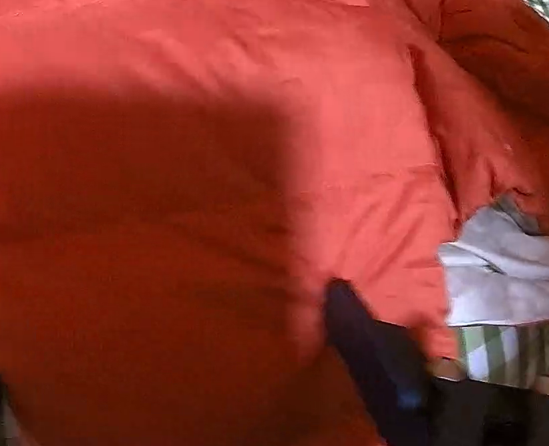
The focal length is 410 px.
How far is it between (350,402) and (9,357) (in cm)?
8.4

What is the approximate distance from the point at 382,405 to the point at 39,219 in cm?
8.7

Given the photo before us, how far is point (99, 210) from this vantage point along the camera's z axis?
0.090 metres

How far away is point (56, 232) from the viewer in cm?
8.6

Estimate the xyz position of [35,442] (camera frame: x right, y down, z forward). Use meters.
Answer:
(-0.050, 0.051, 0.072)

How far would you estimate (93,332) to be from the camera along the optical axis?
82 millimetres

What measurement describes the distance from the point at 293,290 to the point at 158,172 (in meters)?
0.045

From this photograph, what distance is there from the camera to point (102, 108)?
95 millimetres

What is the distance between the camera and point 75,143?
3.56 inches

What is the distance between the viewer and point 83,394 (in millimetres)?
78

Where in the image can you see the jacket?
[183, 65]

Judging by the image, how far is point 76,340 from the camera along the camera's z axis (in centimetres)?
8.0

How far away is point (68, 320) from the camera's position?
8.1cm

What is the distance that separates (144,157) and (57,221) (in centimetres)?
2.6

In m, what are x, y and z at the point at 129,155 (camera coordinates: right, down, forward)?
(-0.035, -0.016, 0.095)
